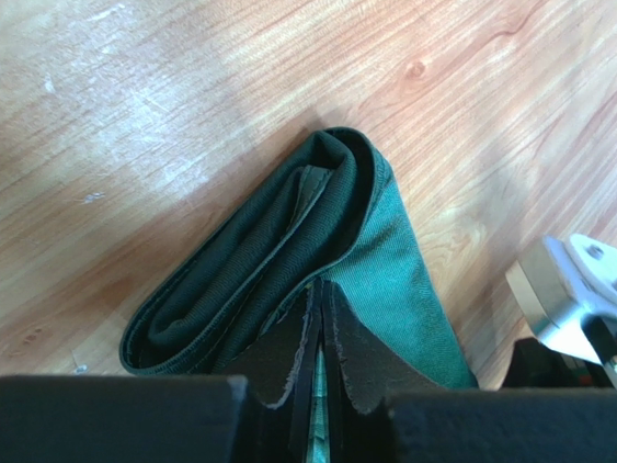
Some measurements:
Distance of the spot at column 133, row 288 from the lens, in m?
~0.121 meters.
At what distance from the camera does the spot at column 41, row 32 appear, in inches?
~3.6 inches.
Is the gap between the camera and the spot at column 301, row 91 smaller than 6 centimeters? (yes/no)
No.
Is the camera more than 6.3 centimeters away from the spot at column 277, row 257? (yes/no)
Yes.
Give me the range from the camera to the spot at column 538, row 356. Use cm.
~21.3 centimeters.
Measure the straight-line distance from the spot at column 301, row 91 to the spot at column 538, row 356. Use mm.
~166 millimeters.
